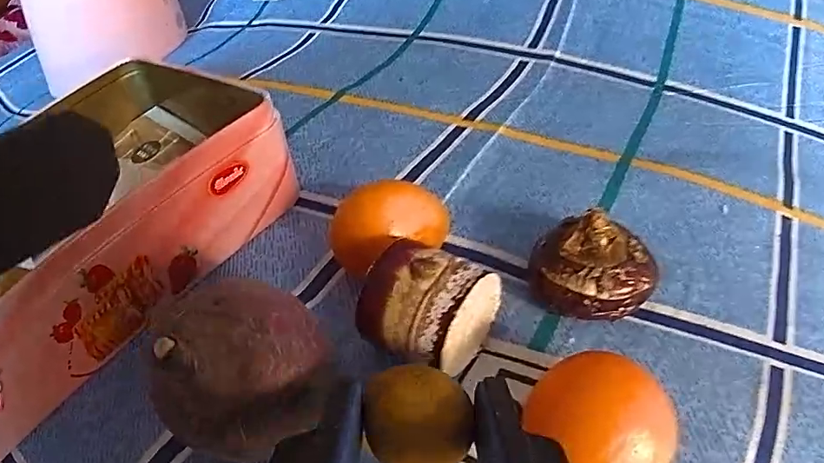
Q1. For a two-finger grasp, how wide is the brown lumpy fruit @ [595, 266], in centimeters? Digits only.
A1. 3.8

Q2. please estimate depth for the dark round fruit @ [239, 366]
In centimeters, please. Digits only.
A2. 11.8

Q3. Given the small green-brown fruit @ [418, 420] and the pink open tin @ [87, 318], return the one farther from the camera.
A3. pink open tin

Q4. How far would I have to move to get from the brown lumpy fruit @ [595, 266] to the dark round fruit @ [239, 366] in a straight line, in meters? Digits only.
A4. 0.105

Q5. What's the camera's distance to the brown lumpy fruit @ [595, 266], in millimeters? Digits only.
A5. 155

